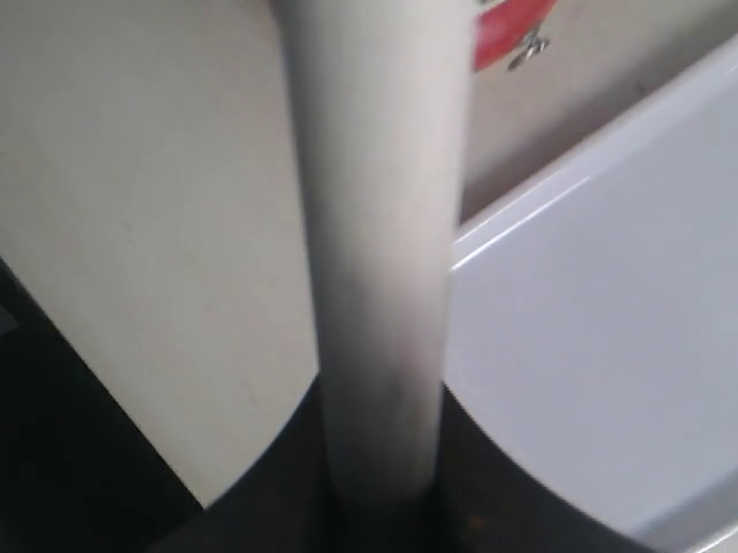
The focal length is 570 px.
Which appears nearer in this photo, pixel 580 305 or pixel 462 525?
pixel 462 525

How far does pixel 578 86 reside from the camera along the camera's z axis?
28.0 centimetres

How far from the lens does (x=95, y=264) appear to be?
0.307m

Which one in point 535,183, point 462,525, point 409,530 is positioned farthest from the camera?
point 535,183

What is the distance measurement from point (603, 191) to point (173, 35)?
23.3 cm

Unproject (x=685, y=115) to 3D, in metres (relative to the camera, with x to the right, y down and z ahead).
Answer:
(0.155, -0.067, 0.280)

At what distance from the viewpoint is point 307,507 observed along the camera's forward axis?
0.070 m

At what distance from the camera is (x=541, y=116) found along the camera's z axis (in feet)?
0.926

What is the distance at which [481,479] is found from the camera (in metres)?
0.076

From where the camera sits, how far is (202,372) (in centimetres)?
30.4

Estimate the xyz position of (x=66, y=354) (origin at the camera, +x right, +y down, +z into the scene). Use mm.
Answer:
(-163, 55, 312)

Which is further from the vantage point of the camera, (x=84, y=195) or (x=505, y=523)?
(x=84, y=195)

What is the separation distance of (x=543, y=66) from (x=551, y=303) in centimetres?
11.7

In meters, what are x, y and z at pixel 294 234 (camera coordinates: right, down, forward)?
(-0.038, -0.010, 0.295)

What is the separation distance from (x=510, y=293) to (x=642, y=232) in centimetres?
7.1

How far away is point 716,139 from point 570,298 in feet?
0.341

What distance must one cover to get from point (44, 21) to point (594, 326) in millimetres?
327

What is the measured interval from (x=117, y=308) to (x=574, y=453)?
24.9 centimetres

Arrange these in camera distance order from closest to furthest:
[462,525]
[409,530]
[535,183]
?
1. [462,525]
2. [409,530]
3. [535,183]

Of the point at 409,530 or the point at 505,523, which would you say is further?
the point at 409,530

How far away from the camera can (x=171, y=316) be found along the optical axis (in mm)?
304

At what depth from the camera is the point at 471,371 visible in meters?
0.289

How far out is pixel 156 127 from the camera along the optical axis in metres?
0.300
